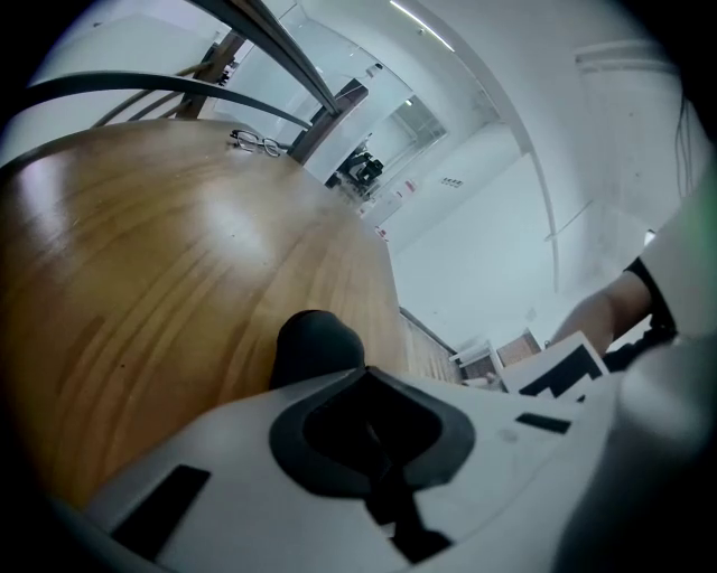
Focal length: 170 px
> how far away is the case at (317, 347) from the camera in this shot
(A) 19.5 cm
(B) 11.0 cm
B
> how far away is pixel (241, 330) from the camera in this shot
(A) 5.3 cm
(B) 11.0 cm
B
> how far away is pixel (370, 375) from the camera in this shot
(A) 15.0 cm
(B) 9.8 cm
B
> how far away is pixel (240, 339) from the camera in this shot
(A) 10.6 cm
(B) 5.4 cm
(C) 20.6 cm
A
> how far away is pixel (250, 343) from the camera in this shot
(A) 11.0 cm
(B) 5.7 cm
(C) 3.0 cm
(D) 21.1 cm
A
